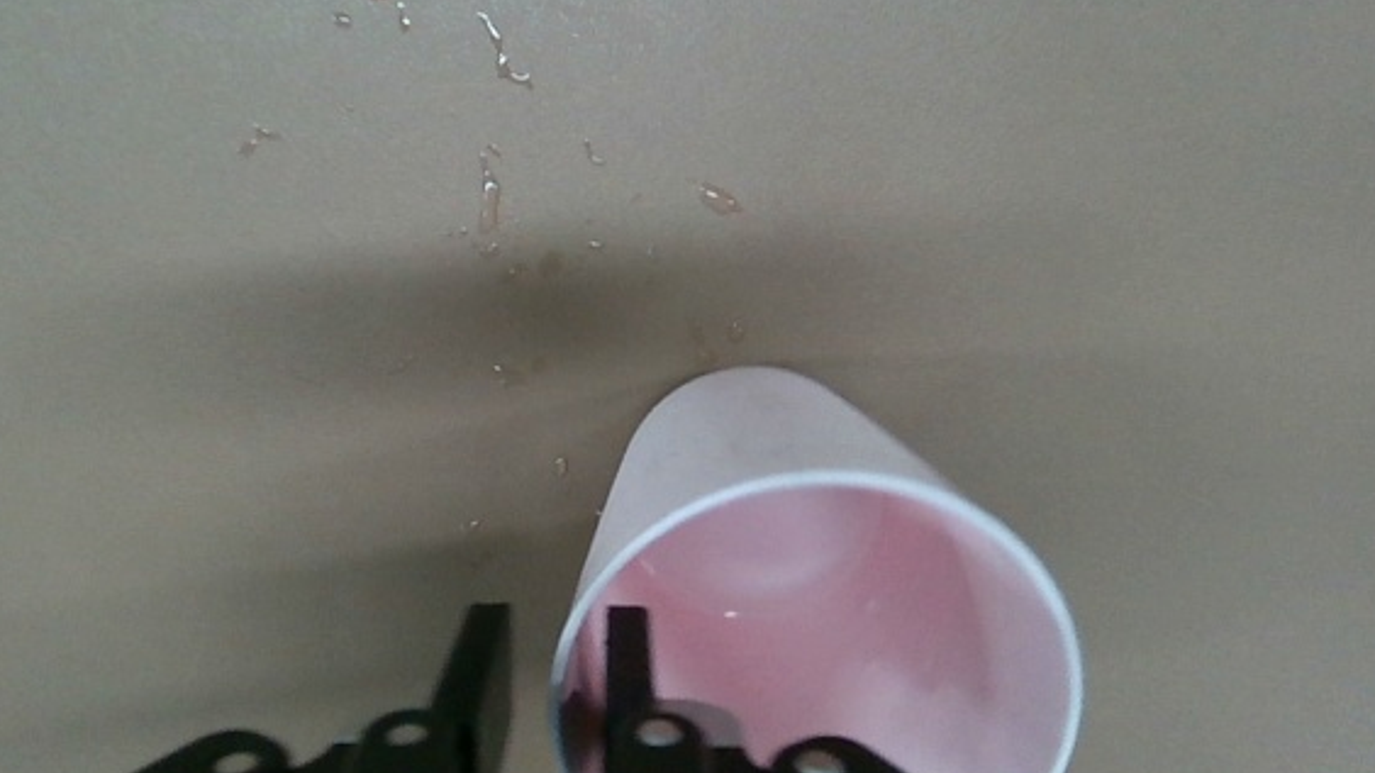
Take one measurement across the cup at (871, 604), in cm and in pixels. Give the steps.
Actual size ≈ 7.2 cm
Edges: (577, 601), (1065, 606)
Size in pixels = √((1065 − 577)² + (606 − 601)²) = 488 px
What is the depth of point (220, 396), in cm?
19.7
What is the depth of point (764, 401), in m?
0.177
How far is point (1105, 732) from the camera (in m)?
0.228
